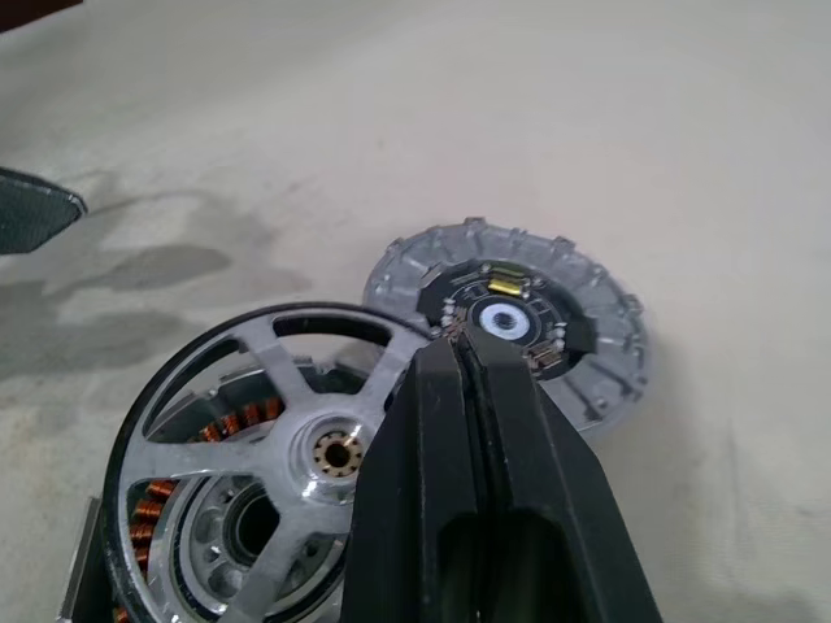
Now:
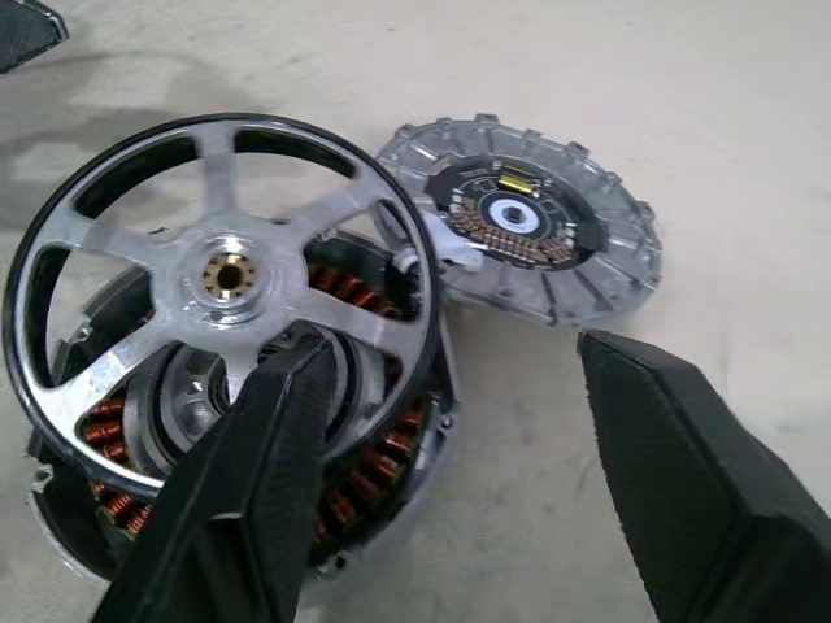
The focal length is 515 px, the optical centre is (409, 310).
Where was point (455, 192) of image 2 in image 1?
[446, 303]
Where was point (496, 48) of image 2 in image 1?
[480, 149]
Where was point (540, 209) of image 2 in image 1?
[530, 311]
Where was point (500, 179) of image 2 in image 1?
[490, 283]
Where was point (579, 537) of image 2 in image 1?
out of view
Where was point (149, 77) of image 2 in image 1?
[167, 219]
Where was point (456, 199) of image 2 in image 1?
[448, 310]
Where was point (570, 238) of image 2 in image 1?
[560, 338]
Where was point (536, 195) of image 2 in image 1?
[526, 295]
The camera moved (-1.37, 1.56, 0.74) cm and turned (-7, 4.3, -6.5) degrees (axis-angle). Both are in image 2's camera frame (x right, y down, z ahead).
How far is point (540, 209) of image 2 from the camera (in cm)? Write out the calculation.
Match in image 1: (530, 311)
Lens distortion: small
With the camera's turn undone = (530, 311) rotated by (7, -4.3, 6.5) degrees = (493, 260)
Disparity in y = 260 - 209 = 51 px
Pixels from centre = 260 - 310 = -50 px
Depth = (focal length * move down - pixels from centre * move ahead) / disparity = (515 * 1.56 - (-50) * 0.74) / 51 = (803.4 - (-37)) / 51 = 840.4 / 51 = 16.5 cm
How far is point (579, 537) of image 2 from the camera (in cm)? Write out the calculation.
Match in image 1: out of view, so can't triangulate
Depth by eye ≈ 11.8 cm
